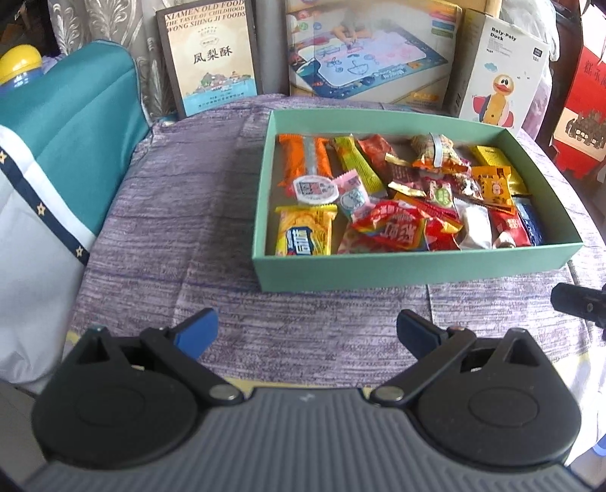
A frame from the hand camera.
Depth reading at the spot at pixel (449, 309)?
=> About 236 mm
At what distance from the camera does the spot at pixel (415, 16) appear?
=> About 331 mm
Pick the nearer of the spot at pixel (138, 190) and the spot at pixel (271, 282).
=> The spot at pixel (271, 282)
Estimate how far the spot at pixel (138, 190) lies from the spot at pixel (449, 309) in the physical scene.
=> About 413 mm
